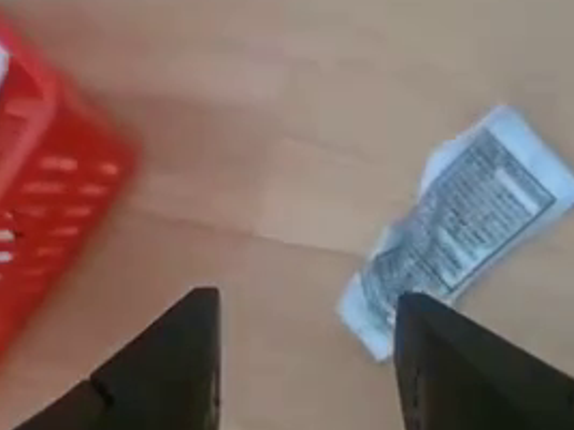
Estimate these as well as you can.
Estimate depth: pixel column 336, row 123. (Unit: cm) 18.2 centimetres
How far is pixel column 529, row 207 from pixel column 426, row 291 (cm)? 3.0 centimetres
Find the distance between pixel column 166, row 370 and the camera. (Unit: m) 0.075 metres
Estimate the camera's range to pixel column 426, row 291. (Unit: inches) 6.5 inches
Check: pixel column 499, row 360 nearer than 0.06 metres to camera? nope
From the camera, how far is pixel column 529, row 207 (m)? 0.160 metres
